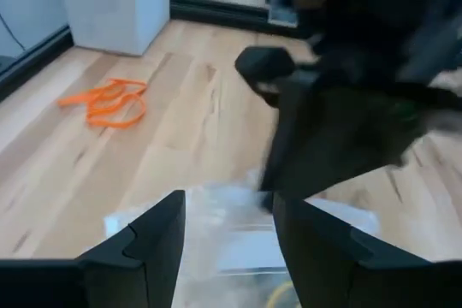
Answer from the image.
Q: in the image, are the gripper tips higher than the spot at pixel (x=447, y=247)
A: yes
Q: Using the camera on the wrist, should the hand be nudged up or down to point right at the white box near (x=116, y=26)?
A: up
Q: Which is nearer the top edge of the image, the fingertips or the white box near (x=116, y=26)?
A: the white box near (x=116, y=26)
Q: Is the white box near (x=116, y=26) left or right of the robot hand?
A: left
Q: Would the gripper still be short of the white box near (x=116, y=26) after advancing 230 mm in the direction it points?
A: yes
